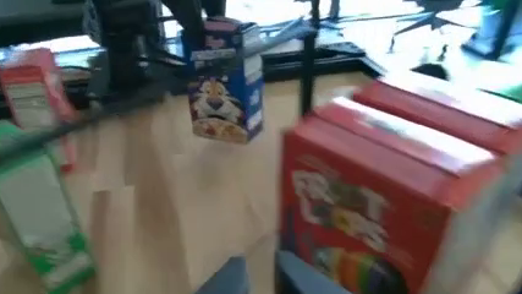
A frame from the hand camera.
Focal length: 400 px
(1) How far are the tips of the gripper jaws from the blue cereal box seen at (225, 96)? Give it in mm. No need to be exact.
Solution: 346 millimetres.
